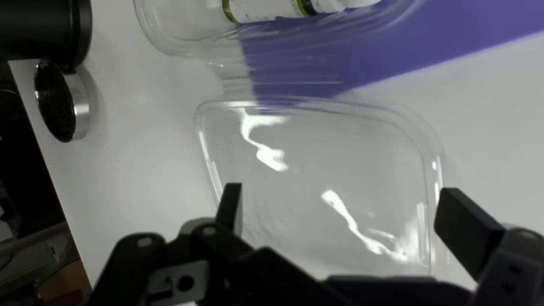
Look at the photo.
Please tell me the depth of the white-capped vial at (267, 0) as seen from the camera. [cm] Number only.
21.4

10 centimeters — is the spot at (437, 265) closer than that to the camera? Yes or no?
No.

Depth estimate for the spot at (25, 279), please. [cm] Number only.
220.5

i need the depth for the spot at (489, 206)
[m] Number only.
0.199

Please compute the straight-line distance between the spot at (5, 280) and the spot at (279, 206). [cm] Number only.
248.1

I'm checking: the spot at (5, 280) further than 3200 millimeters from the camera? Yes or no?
No.

